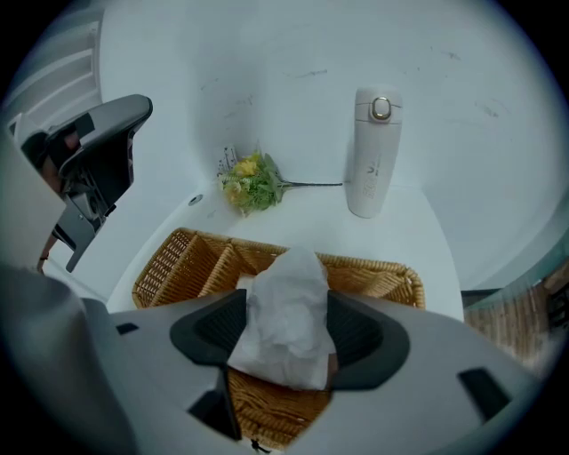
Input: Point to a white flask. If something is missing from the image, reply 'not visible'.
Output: 372,155
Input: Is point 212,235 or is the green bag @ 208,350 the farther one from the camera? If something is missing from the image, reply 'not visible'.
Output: not visible
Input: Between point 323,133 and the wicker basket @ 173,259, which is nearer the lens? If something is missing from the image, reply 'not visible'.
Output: wicker basket @ 173,259
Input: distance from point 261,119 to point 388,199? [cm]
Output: 33.4
